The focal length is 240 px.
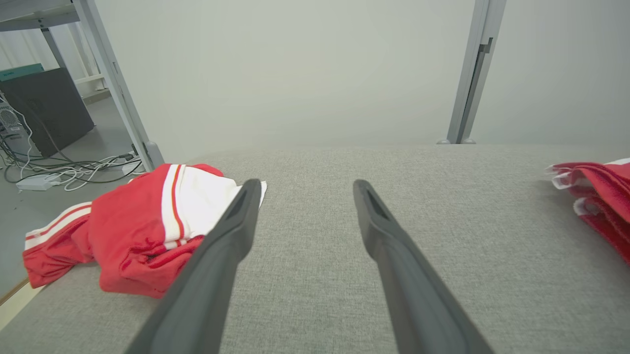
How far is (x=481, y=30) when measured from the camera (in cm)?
53.1

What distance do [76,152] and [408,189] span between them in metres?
1.878

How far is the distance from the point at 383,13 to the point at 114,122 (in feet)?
6.888

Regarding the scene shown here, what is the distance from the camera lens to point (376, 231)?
0.249 ft

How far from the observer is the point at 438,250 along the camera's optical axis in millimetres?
209

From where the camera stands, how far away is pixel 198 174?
30.9cm

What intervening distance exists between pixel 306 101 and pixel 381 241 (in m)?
0.634

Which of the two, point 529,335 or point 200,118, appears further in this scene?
point 200,118

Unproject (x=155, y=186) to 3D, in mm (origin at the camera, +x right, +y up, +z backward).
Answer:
(-178, -17, -264)

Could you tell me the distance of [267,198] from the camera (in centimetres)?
29.8

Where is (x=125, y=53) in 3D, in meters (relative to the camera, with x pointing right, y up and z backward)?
(-0.546, 0.339, -0.666)

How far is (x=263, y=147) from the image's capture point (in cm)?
76.4

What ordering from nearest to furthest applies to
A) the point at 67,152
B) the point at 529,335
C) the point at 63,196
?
the point at 529,335, the point at 63,196, the point at 67,152

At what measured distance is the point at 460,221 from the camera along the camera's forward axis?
0.235 meters

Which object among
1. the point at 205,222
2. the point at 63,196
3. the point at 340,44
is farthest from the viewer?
the point at 63,196

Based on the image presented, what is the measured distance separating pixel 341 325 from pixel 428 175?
0.710 feet

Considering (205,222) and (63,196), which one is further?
(63,196)

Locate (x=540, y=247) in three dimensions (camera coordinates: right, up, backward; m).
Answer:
(0.195, -0.066, -0.202)

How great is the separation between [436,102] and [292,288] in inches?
23.86

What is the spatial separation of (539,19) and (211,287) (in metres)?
0.776

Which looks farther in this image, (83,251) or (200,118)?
(200,118)

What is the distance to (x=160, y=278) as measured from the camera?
0.160m

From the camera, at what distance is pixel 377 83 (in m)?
0.616
